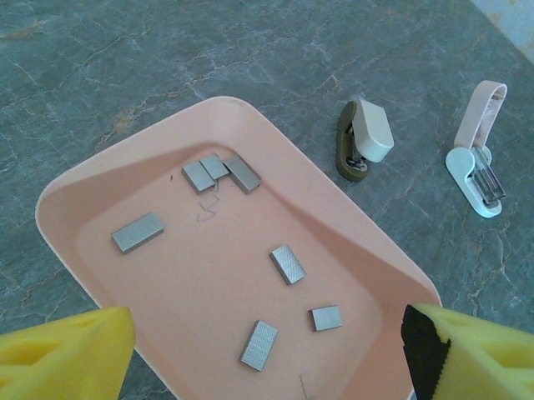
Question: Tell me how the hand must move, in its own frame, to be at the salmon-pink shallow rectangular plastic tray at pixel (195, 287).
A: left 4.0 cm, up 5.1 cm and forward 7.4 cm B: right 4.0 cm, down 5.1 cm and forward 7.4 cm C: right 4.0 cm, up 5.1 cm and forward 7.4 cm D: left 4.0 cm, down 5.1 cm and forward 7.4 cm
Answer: D

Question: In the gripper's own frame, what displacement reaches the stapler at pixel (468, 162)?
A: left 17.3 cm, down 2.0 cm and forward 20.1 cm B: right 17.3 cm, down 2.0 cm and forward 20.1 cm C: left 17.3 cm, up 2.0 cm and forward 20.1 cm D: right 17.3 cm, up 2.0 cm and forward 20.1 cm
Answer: B

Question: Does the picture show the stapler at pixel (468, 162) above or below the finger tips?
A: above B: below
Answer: A

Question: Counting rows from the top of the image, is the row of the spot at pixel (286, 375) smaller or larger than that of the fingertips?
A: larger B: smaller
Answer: A

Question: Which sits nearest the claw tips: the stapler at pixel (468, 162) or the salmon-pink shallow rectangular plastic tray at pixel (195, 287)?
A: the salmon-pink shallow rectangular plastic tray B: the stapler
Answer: A

